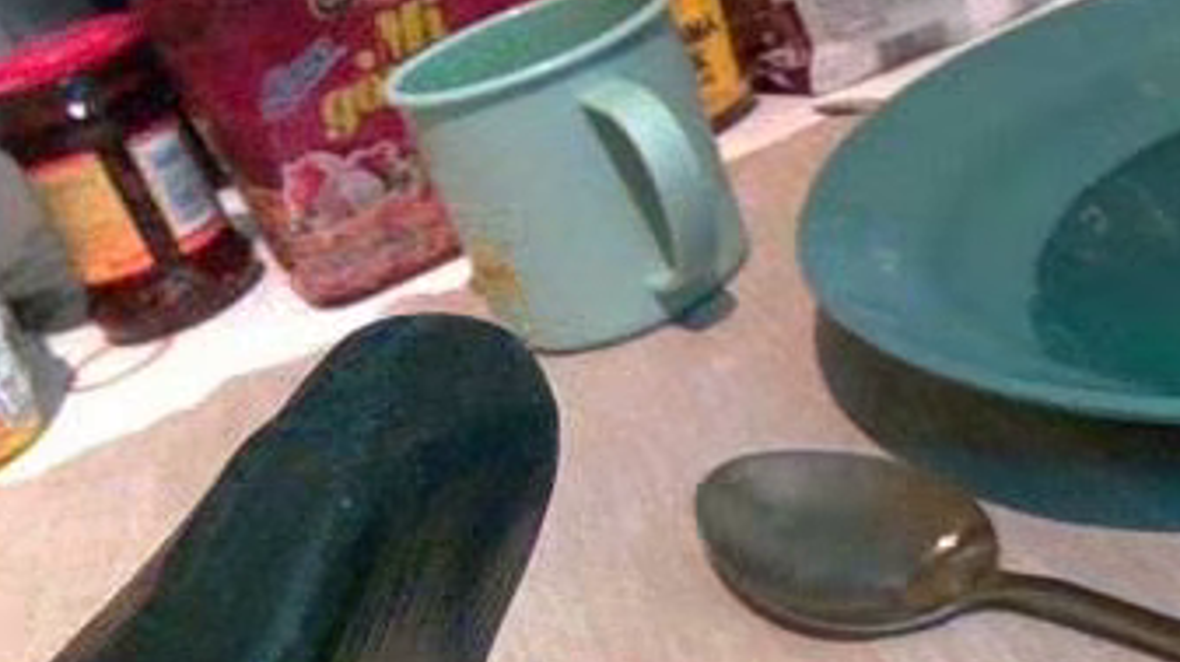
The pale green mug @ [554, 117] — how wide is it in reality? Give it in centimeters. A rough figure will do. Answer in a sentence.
From the image, the width of the pale green mug @ [554, 117] is estimated at 7 centimeters.
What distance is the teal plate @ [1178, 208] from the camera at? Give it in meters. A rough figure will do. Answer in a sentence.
In this image, the depth of the teal plate @ [1178, 208] is roughly 0.33 meters.
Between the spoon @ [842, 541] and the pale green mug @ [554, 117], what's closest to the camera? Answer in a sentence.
In this photo, of the spoon @ [842, 541] and the pale green mug @ [554, 117], the one closer to the camera is the spoon.
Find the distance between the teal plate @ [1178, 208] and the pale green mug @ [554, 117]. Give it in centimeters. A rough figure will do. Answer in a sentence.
The vector from the teal plate @ [1178, 208] to the pale green mug @ [554, 117] has a length of 15 centimeters.
